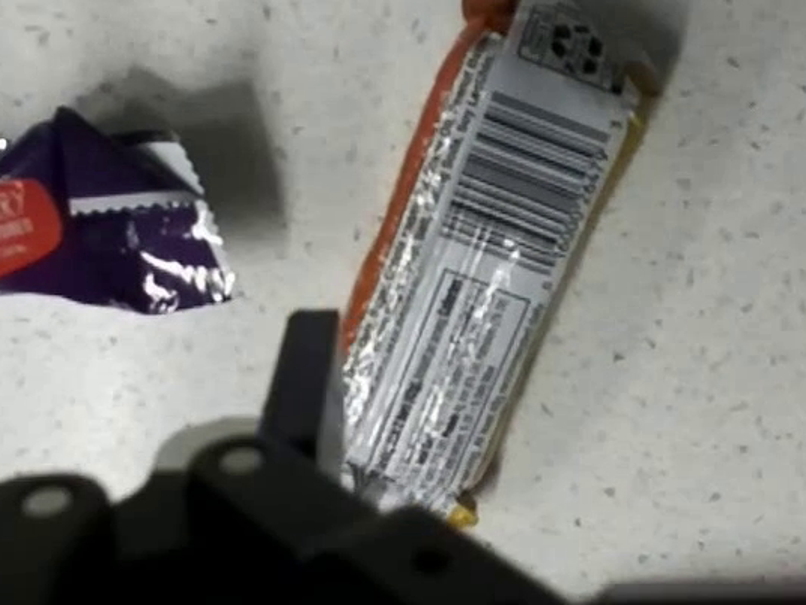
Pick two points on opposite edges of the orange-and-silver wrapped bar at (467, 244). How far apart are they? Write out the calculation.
True span ≈ 3.9 cm
Edge pixels: (386, 214), (563, 280)
Span in pixels = sqrt((563 - 386)^2 + (280 - 214)^2) = 189 px
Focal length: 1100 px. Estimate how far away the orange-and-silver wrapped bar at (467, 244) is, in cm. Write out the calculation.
Depth = focal length * true span / span in pixels = 1100 * 3.9 / 189 = 22.7 cm
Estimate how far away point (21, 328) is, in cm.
26.3
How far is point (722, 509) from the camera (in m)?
0.268
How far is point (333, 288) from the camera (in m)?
0.256
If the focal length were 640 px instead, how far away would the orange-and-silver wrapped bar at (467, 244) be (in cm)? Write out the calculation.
Depth = focal length * true span / span in pixels = 640 * 3.9 / 189 = 13.2 cm
